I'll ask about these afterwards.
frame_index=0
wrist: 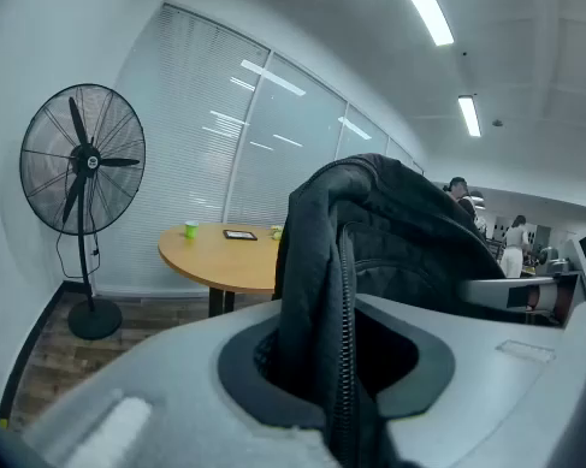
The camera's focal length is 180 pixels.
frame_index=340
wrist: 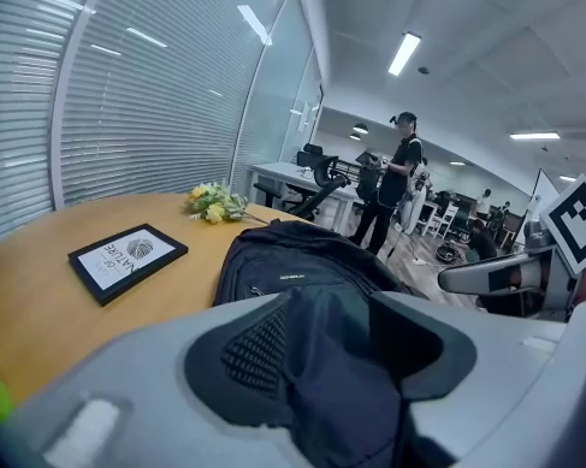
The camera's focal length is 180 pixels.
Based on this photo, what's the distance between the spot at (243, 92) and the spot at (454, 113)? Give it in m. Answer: I get 4.27m.
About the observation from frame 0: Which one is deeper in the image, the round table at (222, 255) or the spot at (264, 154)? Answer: It would be the spot at (264, 154).
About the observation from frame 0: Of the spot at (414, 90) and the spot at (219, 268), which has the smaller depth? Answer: The spot at (219, 268) is in front.
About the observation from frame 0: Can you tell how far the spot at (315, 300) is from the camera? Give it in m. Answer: About 0.08m from the camera.
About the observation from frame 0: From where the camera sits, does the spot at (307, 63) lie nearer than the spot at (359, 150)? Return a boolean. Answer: True
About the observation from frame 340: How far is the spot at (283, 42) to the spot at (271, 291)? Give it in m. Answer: Straight line: 1.87m.
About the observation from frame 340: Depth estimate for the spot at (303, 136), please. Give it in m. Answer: The camera is 3.06m from the spot at (303, 136).
